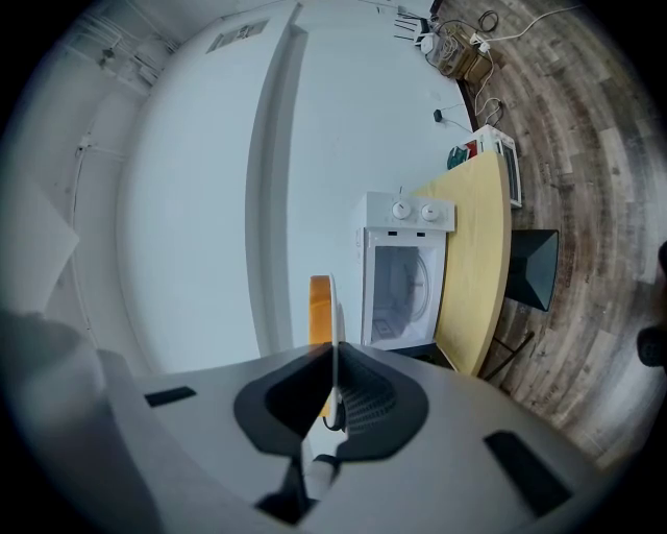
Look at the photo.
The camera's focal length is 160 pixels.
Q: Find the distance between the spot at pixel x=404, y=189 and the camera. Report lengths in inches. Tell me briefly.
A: Looking through the camera, the spot at pixel x=404, y=189 is about 30.6 in away.
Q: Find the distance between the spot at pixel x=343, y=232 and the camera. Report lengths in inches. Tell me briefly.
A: Looking through the camera, the spot at pixel x=343, y=232 is about 32.6 in away.
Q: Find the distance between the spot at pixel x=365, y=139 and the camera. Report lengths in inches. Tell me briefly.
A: Looking through the camera, the spot at pixel x=365, y=139 is about 29.3 in away.
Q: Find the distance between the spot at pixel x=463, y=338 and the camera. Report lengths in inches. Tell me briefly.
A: Looking through the camera, the spot at pixel x=463, y=338 is about 12.9 in away.
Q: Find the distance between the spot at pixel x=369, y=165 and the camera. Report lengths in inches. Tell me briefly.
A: Looking through the camera, the spot at pixel x=369, y=165 is about 30.2 in away.
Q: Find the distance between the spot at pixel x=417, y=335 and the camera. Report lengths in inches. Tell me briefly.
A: Looking through the camera, the spot at pixel x=417, y=335 is about 18.1 in away.
